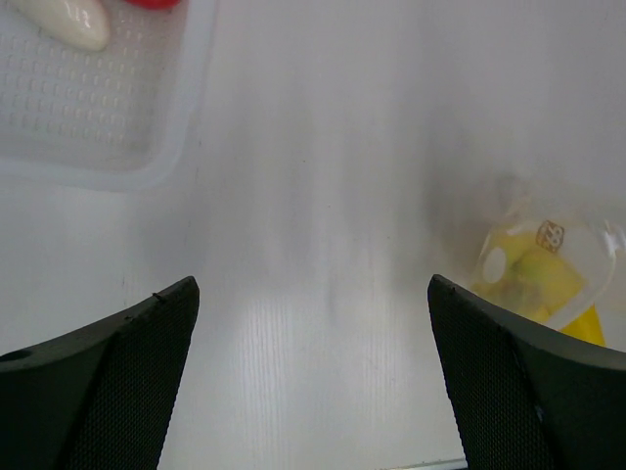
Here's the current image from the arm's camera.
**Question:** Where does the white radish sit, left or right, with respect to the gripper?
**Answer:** Left.

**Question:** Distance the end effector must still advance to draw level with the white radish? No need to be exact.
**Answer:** Around 9 in.

